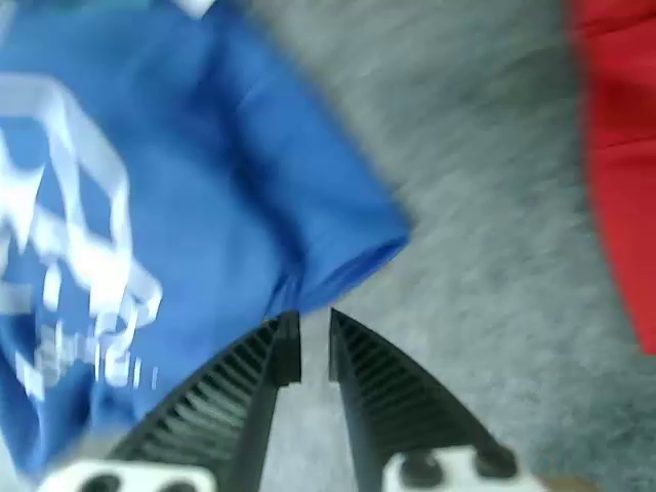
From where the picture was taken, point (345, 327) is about 5.0 in away.
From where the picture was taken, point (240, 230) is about 7.7 in away.
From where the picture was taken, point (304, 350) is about 9.7 in away.
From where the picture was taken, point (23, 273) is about 8.5 in away.
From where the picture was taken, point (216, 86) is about 8.2 in away.
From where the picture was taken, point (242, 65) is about 8.2 in away.
